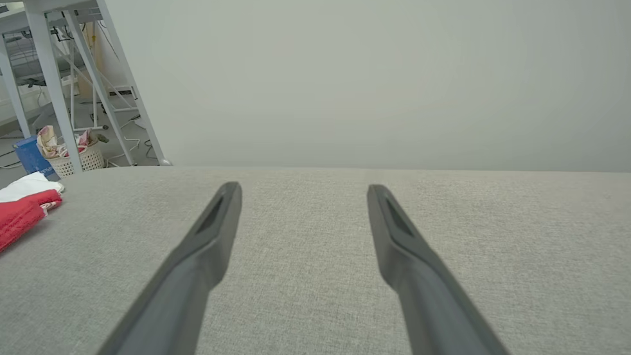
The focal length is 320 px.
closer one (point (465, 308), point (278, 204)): Point (465, 308).
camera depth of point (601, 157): 55.3 centimeters.
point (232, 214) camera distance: 9.7 centimeters.
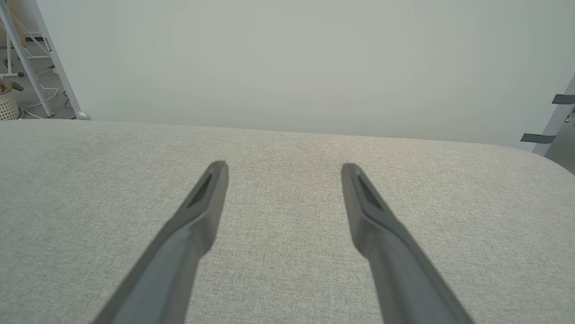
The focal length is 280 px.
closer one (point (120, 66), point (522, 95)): Point (522, 95).
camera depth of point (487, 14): 49.6 centimeters.
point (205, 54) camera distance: 62.2 centimeters.
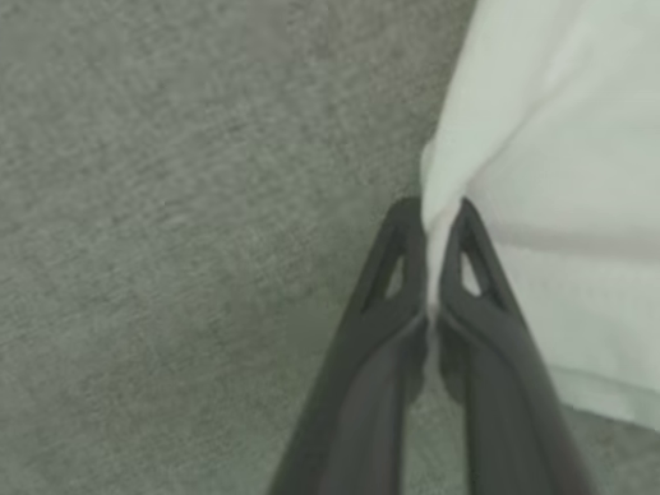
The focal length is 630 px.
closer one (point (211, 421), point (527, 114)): Point (527, 114).
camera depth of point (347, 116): 10.9 centimeters.
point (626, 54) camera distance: 9.6 centimeters.
